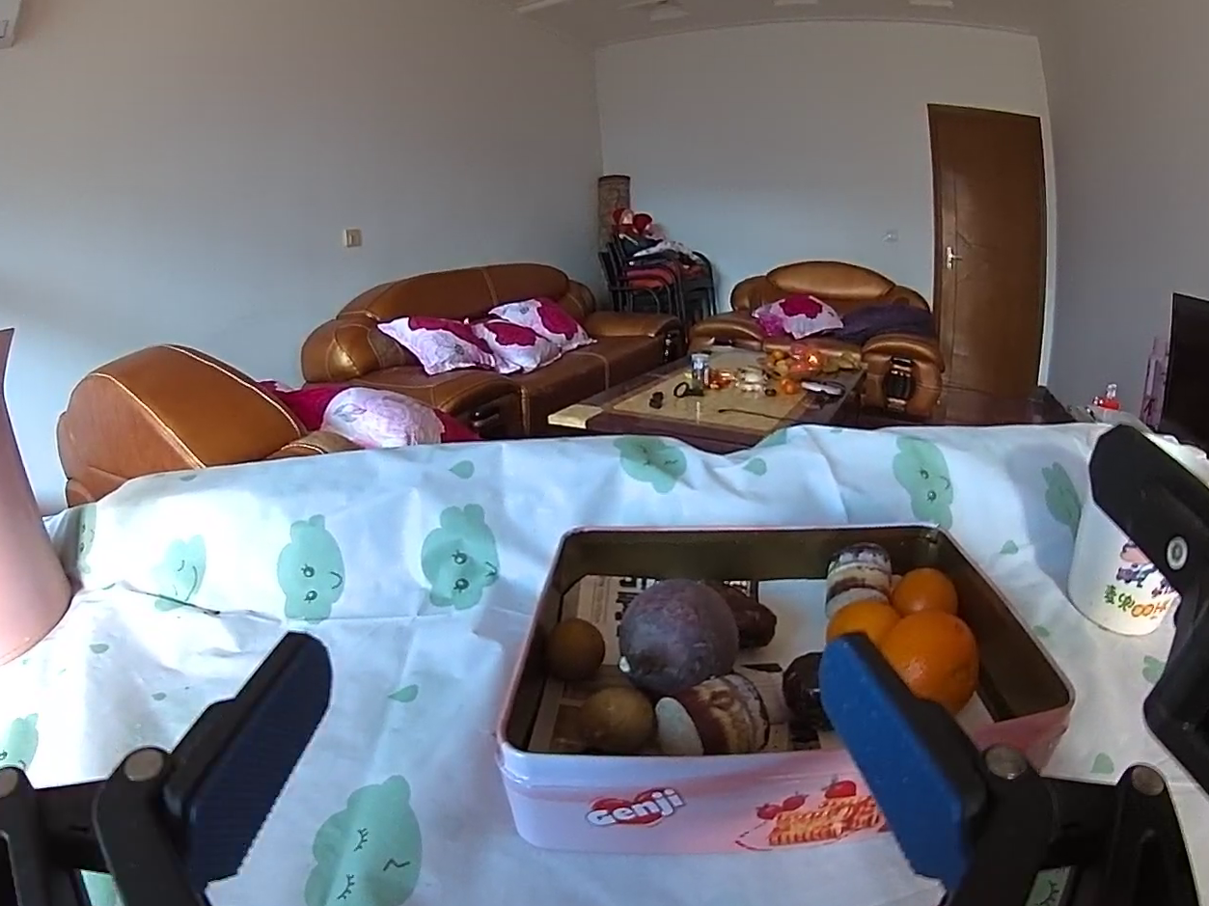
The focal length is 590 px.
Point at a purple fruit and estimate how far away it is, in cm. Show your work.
Pixel: (678, 638)
Edge pixels: (622, 655), (731, 613)
Span in pixels = sqrt((731 - 622)^2 + (655 - 613)^2) = 117 px
Physical span: about 4.5 cm
Distance from the camera = focal length * physical span / span in pixels = 590 * 4.5 / 117 = 22.7 cm
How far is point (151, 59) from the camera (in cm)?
150.3
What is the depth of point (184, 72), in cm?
165.5
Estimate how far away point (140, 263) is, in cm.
176.0
